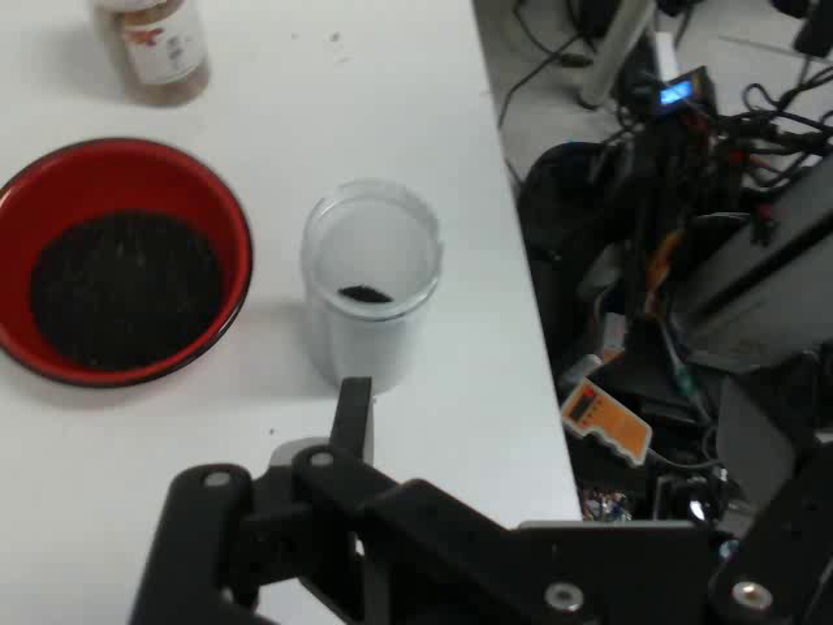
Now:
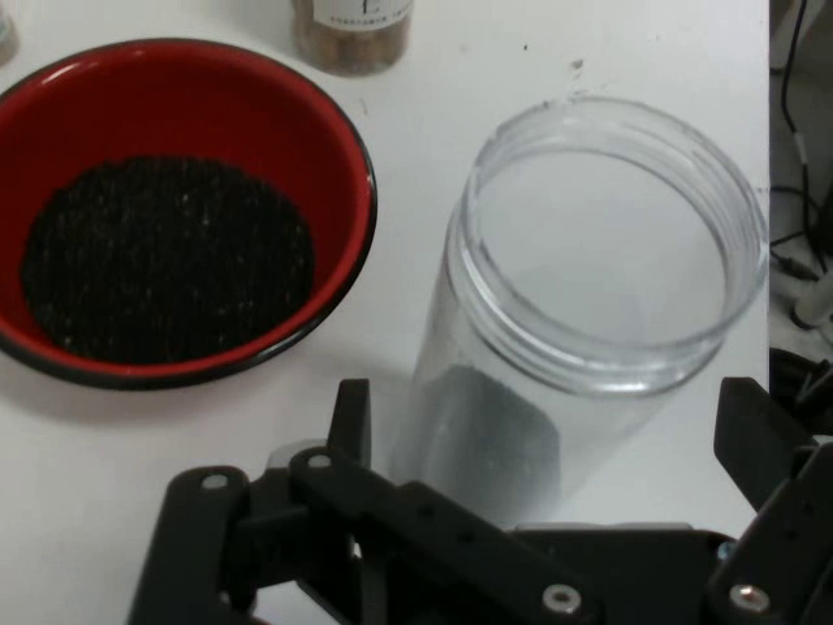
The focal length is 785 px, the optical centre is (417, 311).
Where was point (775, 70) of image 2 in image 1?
out of view
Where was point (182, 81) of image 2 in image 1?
[82, 171]
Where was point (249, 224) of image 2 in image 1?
[166, 249]
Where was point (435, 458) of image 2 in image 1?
[334, 359]
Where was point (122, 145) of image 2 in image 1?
[58, 224]
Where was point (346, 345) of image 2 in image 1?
[257, 300]
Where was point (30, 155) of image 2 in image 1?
[9, 259]
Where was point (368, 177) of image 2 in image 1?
[233, 201]
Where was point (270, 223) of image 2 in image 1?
[178, 243]
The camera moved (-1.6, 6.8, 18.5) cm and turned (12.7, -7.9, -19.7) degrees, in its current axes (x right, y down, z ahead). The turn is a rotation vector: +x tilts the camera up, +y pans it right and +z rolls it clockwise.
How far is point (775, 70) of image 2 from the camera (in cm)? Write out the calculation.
In image 1: out of view, so can't triangulate
Depth ≈ 124.1 cm
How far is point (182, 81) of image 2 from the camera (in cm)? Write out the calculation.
In image 1: (82, 171)
Lens distortion: small
With the camera's turn undone = (82, 171) rotated by (-12.7, 7.9, 19.7) degrees = (242, 266)
Parallax in y = 266 - 81 = 185 px
Pixels from centre = 266 - 311 = -45 px
Depth = (focal length · move down - pixels from centre · move ahead) / parallax = (785 · 6.8 - (-45) · 18.5) / 185 = (5338 - (-832.5)) / 185 = 6170.5 / 185 = 33.4 cm
